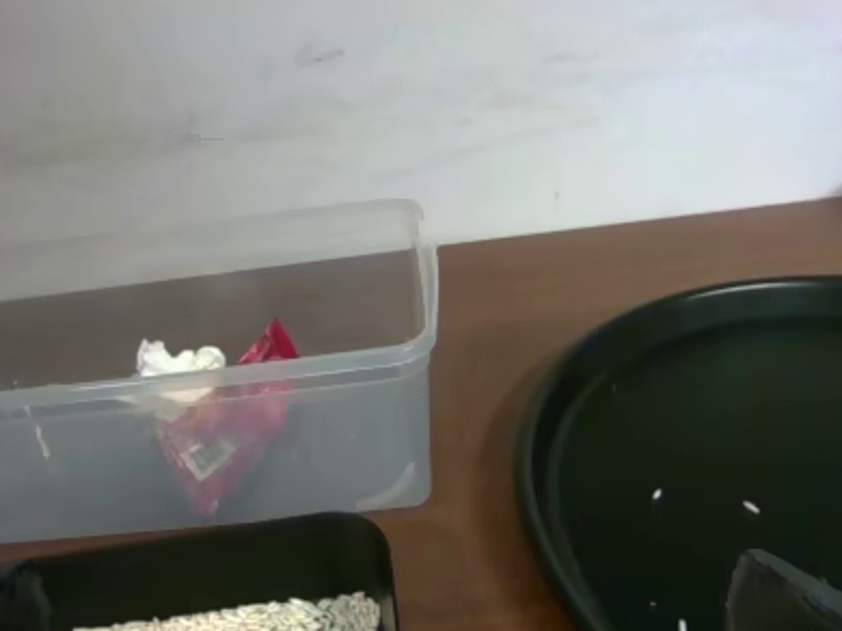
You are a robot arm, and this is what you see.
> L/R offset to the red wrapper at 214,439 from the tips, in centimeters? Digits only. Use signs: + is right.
-7.8
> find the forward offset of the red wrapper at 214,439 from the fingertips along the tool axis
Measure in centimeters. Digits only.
18.8
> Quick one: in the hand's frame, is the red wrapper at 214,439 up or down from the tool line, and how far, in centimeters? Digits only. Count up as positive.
-10.2
